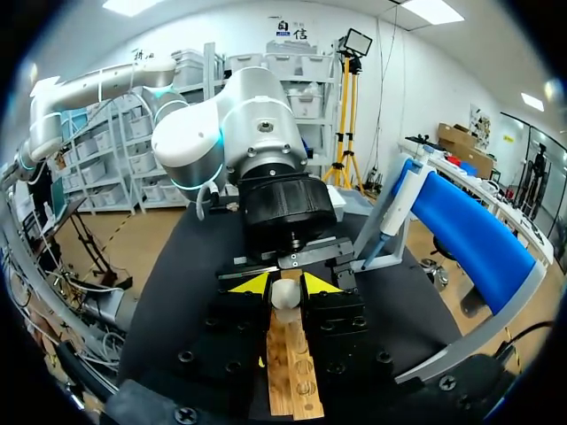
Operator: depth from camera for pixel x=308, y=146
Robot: 222.3 cm
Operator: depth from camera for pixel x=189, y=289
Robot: 34.2 cm
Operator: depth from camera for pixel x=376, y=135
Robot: 221.9 cm
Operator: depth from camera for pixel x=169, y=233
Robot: 164.5 cm
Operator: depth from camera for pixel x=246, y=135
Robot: 17.6 cm
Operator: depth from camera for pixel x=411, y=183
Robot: 21.3 cm
